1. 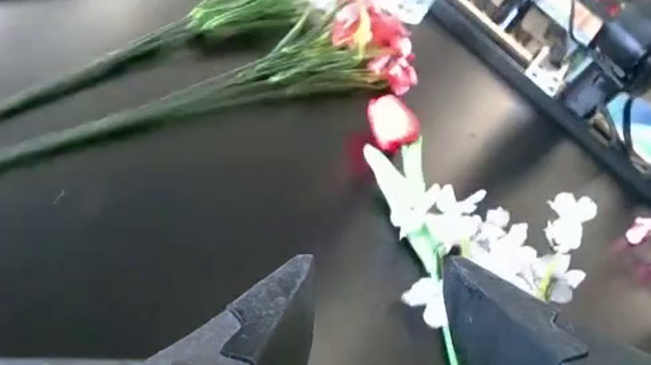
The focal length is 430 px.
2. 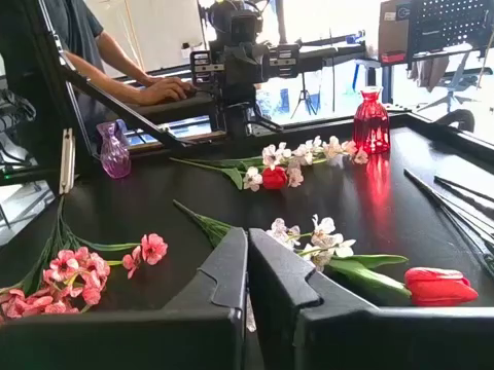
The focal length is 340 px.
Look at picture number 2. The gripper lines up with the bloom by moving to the left.
